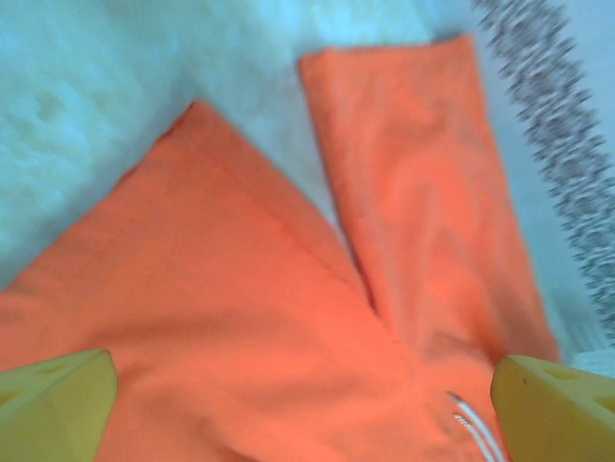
How far from the camera would you say point [390, 147] is, in centimeters? Answer in JSON.
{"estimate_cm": 33.2}
How long would a straight line from point [586, 61] to point [216, 114] be, in centimeters? Answer in JSON.
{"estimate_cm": 40.0}
Could you check which is nearer to the camera, point [216, 114] or point [48, 18]? Answer in JSON.
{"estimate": "point [48, 18]"}
How far is point [586, 61] from me, looking through this camera, in centimeters? Answer in JSON.
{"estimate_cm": 38.9}
So how far is point [393, 382] from point [48, 18], in centimeters? Answer in JSON.
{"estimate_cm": 32.7}
What's the distance to point [455, 424] from the camera position, in centimeters? Answer in JSON.
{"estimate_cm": 36.5}
How far away does point [393, 382] sit from the point where this was shot, in centimeters? Answer in JSON.
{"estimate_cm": 31.1}
the depth at point [224, 105], in centimeters? Answer in JSON.
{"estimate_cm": 23.6}
